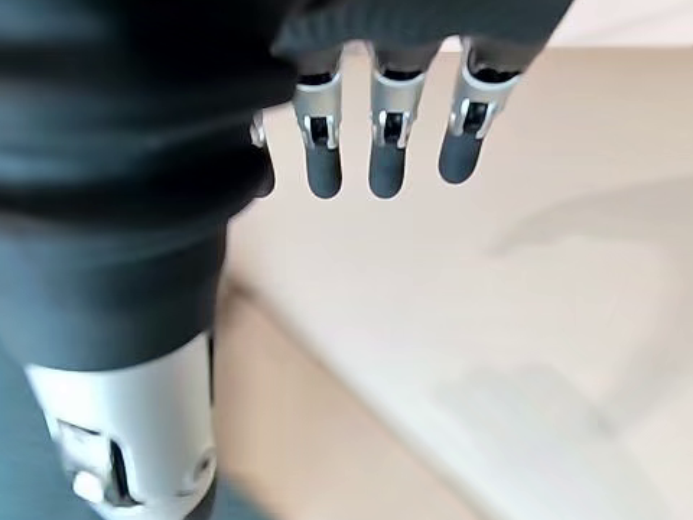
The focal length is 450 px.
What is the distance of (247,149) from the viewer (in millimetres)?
61

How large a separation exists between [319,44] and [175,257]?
0.158 feet

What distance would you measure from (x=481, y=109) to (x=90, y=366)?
0.13 m

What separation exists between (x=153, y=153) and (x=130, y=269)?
1.4cm

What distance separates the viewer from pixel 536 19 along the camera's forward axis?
3.10 inches

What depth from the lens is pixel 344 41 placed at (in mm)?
81

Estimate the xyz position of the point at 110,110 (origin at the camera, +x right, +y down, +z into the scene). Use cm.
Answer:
(-2.3, -1.5, 4.4)

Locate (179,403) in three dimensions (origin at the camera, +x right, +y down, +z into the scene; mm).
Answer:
(-26, 22, 67)

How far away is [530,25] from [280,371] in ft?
1.30

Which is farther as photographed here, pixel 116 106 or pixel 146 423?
pixel 146 423

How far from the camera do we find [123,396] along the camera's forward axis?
59 mm

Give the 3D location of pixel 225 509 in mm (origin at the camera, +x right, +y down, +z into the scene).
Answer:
(-97, 202, 353)

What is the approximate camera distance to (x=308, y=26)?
0.07 meters

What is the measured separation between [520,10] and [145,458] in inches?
3.61

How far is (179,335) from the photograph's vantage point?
60 millimetres

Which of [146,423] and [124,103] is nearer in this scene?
[124,103]

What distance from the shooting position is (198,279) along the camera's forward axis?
0.06m

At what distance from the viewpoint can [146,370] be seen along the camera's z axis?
2.32 inches

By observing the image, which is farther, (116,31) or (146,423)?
(146,423)

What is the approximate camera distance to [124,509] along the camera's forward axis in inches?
2.87
